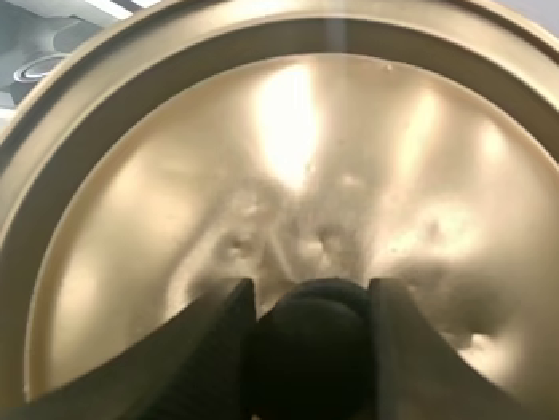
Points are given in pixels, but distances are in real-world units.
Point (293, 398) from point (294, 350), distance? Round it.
roughly 1 cm

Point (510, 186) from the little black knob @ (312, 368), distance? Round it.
roughly 6 cm

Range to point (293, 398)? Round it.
roughly 12 cm

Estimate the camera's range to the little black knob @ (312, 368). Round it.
roughly 12 cm

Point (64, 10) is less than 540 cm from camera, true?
yes

